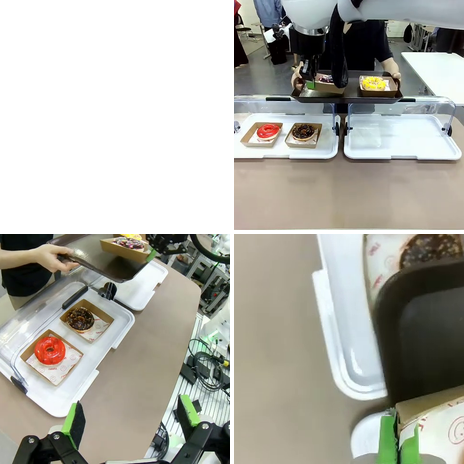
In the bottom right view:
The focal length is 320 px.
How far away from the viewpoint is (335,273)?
0.413 meters

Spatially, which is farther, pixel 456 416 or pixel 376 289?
pixel 376 289

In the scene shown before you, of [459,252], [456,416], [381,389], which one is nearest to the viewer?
[456,416]

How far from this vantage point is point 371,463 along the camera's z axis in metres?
0.114

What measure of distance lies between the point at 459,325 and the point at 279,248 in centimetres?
29.8

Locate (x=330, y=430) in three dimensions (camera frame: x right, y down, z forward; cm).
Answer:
(-2.9, 12.0, 46.7)

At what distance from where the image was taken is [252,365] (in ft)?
1.466

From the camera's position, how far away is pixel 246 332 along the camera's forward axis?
43.8 cm

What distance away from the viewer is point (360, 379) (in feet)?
1.427

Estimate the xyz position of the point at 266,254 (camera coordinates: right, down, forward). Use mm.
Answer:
(-114, -127, 418)

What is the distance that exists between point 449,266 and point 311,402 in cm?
32.0

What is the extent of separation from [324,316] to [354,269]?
72mm

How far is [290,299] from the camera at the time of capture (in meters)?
0.430

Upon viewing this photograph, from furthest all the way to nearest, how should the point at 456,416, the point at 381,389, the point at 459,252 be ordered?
the point at 381,389 > the point at 459,252 > the point at 456,416

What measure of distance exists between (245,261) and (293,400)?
8.16 inches

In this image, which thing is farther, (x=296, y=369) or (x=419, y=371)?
(x=296, y=369)

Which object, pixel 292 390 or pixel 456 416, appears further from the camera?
pixel 292 390

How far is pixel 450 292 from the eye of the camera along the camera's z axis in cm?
19.5

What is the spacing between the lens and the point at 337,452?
474 mm

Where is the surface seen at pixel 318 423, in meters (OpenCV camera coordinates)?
(-0.047, 0.109, 0.465)

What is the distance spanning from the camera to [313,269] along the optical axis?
1.385ft

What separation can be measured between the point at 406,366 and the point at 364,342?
22.9cm

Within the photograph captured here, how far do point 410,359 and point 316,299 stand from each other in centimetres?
22.7
